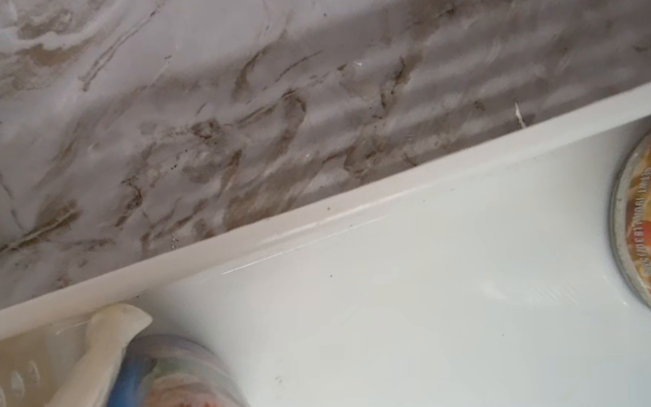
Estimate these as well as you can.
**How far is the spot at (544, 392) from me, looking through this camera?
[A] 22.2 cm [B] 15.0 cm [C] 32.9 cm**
[A]

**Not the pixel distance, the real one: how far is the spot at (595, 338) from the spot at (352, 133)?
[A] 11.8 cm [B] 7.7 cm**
[A]

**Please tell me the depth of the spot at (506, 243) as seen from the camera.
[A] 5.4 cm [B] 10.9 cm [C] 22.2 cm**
[C]

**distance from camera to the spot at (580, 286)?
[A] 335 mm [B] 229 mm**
[B]

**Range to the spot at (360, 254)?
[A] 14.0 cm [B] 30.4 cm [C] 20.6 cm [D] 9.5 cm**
[C]

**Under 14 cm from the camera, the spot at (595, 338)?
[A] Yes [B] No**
[B]

